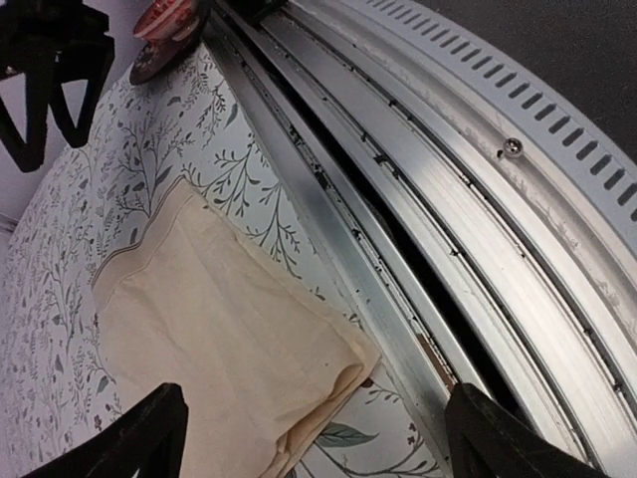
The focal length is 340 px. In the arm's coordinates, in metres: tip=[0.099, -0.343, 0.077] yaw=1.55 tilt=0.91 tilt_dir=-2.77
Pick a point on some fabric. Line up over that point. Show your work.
Fabric: pixel (200, 313)
Going straight down, the gripper lands at: (382, 386)
Error right in the picture ~ -0.126 m
Error up in the picture ~ 0.044 m
Picture right, in the arm's axes = (cos(yaw), sin(yaw)) = (cos(1.55), sin(1.55)) = (0.021, 1.000)
Picture up, in the arm's axes = (-sin(yaw), cos(yaw)) = (-1.000, 0.021)
Move = error right * picture right + error up * picture up = -0.126 * (0.021, 1.000) + 0.044 * (-1.000, 0.021) = (-0.047, -0.125) m
Goal = tip + move = (0.099, -0.343) + (-0.047, -0.125) = (0.052, -0.468) m
Distance to move = sqrt((-0.047)**2 + (-0.125)**2) = 0.134 m
Lined up before moving (within 0.02 m)? 0.134 >= 0.02, so no
